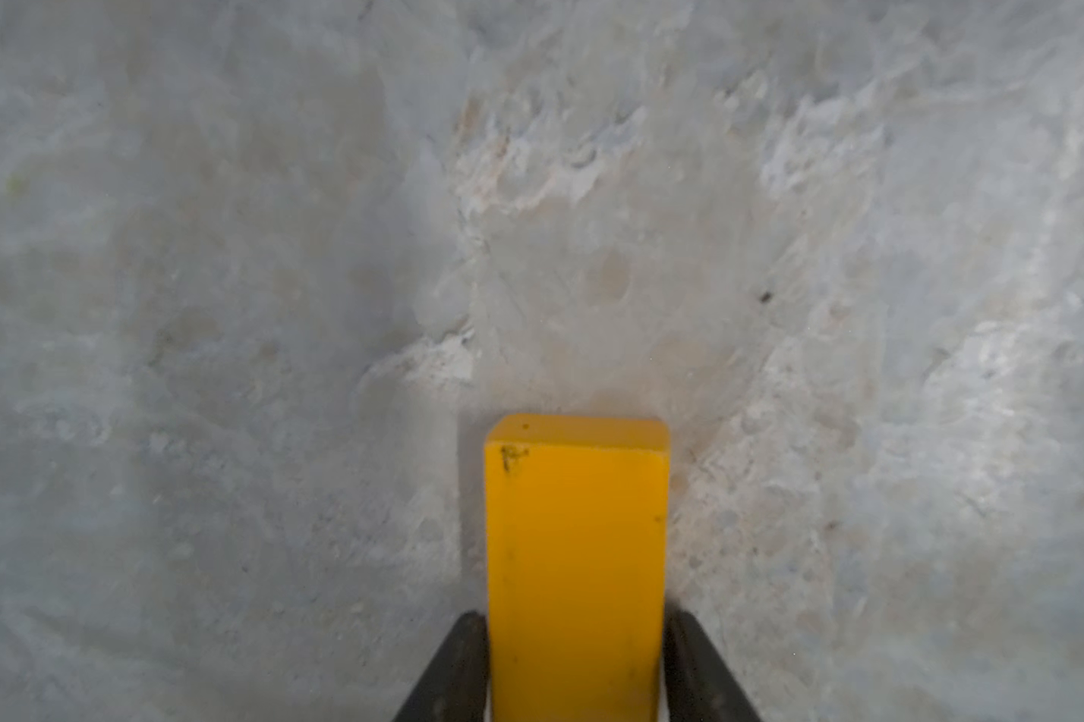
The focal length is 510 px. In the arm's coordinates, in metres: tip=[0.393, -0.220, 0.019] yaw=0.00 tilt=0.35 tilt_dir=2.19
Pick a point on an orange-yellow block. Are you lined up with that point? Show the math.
Orange-yellow block: pixel (575, 550)
Where the gripper would land: (580, 632)
Error right in the picture ≈ 0.002 m
Error up in the picture ≈ 0.023 m
Picture right, in the arm's axes = (cos(yaw), sin(yaw)) = (cos(0.00), sin(0.00)) = (1.000, 0.000)
Picture up, in the arm's axes = (-sin(yaw), cos(yaw)) = (0.000, 1.000)
Move = error right × picture right + error up × picture up = 0.002 × (1.000, 0.000) + 0.023 × (0.000, 1.000) = (0.002, 0.023) m
New position = tip + move = (0.393, -0.220) + (0.002, 0.023) = (0.395, -0.197) m
Distance to move = √(0.002² + 0.023²) = 0.023 m
Lined up (within 0.02 m)? 0.023 ≥ 0.02, so no
